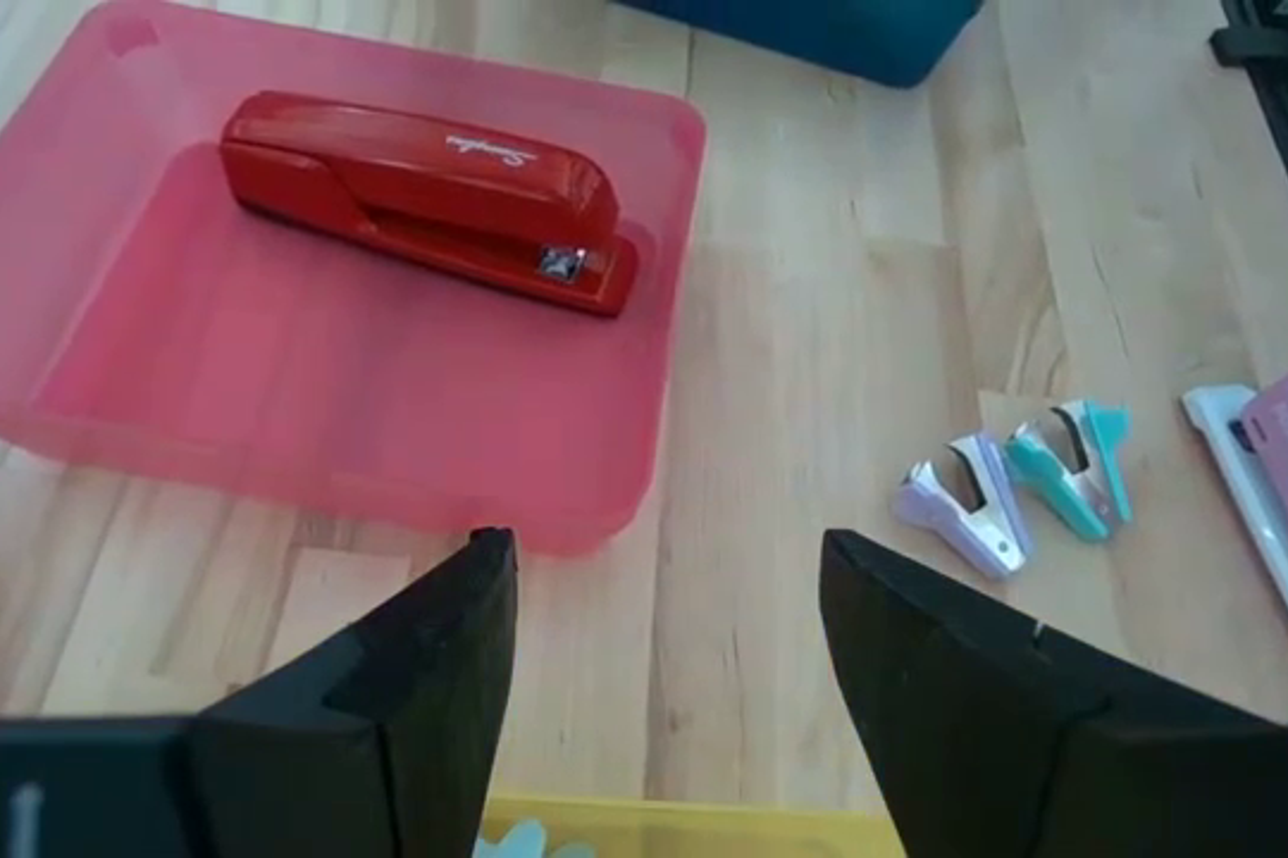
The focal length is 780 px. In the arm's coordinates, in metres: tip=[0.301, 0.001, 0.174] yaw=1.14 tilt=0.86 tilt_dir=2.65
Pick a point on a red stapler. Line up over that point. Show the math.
Red stapler: pixel (435, 196)
Going straight down, the gripper lands at: (603, 740)
Offset right in the image ≈ -0.069 m
Offset up in the image ≈ 0.195 m
Image right, in the arm's axes = (cos(yaw), sin(yaw)) = (cos(1.14), sin(1.14)) = (0.418, 0.909)
Image up, in the arm's axes = (-sin(yaw), cos(yaw)) = (-0.909, 0.418)
Move = offset right × image right + offset up × image up = -0.069 × (0.418, 0.909) + 0.195 × (-0.909, 0.418) = (-0.206, 0.019) m
New position = tip + move = (0.301, 0.001) + (-0.206, 0.019) = (0.095, 0.020) m
Distance to move = √((-0.206)² + 0.019²) = 0.207 m
Lined up to begin with (within 0.02 m)? 0.207 ≥ 0.02, so no
